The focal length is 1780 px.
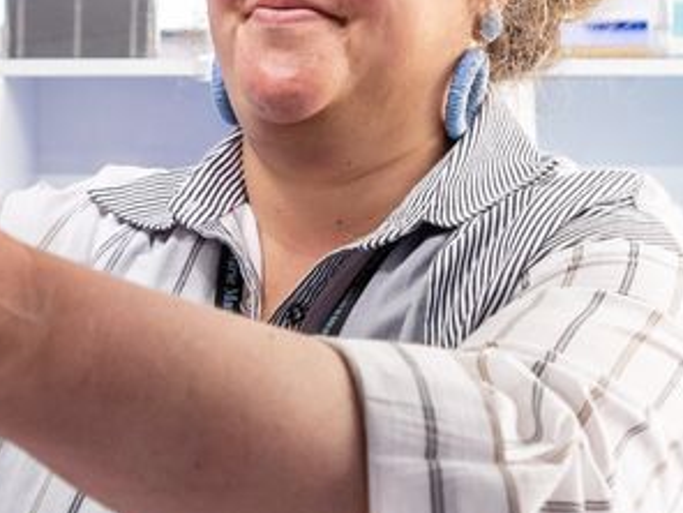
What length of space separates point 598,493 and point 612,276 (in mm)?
254

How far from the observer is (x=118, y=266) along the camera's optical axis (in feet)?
5.18

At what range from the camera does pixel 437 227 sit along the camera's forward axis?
140 centimetres

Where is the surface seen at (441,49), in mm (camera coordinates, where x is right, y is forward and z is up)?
(87, 1563, 183)

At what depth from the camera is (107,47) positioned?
240 centimetres

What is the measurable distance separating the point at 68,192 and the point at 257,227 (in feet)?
0.85

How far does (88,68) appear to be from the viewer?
7.39ft

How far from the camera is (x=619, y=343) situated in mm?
1110

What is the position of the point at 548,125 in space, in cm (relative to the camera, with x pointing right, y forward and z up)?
(31, 268, 20)

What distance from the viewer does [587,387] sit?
103 centimetres

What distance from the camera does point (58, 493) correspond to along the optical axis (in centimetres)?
141

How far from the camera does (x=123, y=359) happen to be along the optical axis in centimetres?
74

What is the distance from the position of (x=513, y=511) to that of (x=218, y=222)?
66 centimetres

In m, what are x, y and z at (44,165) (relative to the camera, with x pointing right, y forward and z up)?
(-0.44, 2.62, 0.14)

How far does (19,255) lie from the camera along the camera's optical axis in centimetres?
68
